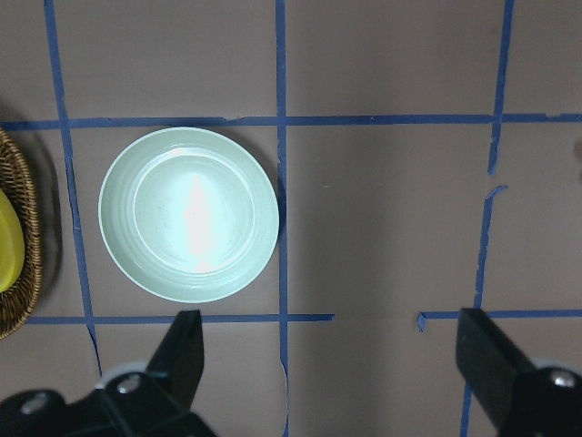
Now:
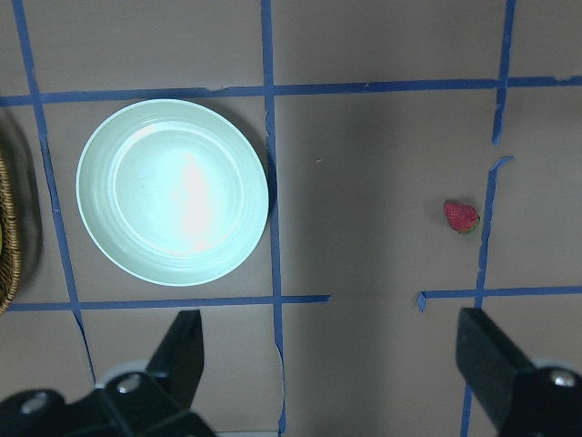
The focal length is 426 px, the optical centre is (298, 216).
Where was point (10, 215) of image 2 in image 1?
[35, 232]
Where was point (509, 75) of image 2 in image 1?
[503, 111]
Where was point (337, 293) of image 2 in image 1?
[341, 312]
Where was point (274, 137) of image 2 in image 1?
[285, 164]
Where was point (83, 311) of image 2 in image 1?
[96, 326]
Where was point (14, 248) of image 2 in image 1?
[36, 263]
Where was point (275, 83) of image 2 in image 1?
[287, 114]
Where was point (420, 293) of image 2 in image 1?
[420, 314]
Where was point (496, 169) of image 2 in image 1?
[492, 198]
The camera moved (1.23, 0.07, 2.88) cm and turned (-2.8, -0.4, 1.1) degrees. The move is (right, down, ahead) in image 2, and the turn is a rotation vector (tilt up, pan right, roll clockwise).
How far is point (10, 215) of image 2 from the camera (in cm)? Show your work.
In image 1: (35, 232)
Lens distortion: small
With the camera's turn undone = (35, 232) rotated by (2.8, 0.4, -1.1) degrees = (39, 216)
Disparity in x = 39 - 10 = 29 px
Pixels from centre = 39 - 298 = -259 px
Depth = (focal length * move right - pixels from centre * move ahead) / disparity = (426 * 1.23 - (-259) * 2.88) / 29 = (523.98 - (-745.92)) / 29 = 1269.9 / 29 = 43.8 cm
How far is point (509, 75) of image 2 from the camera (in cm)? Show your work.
In image 1: (503, 111)
Lens distortion: small
With the camera's turn undone = (503, 111) rotated by (2.8, 0.4, -1.1) degrees = (507, 84)
Disparity in y = 84 - 75 = 9 px, too small to triangulate
Estimated depth: about 43.4 cm
